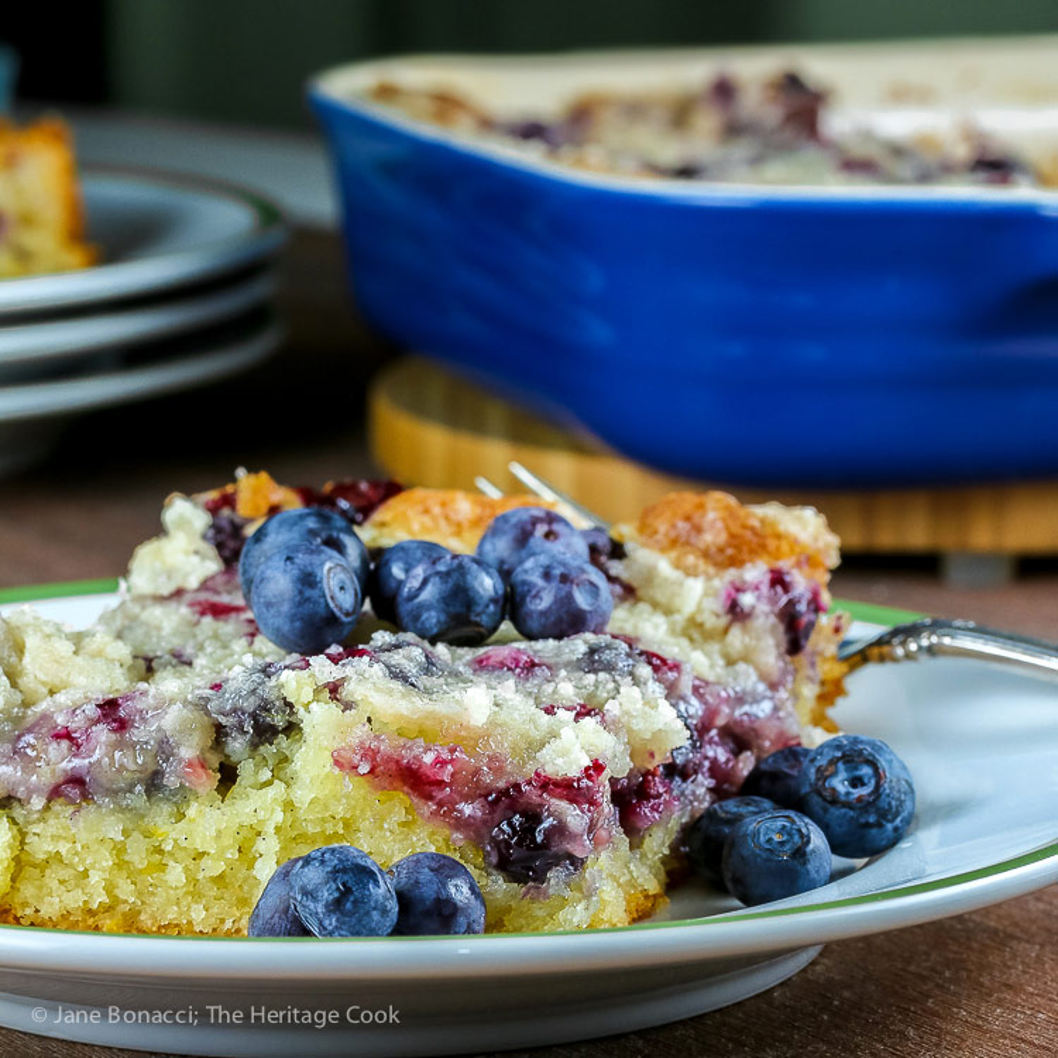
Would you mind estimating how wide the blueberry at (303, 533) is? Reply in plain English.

That'd be about 0.6 inches.

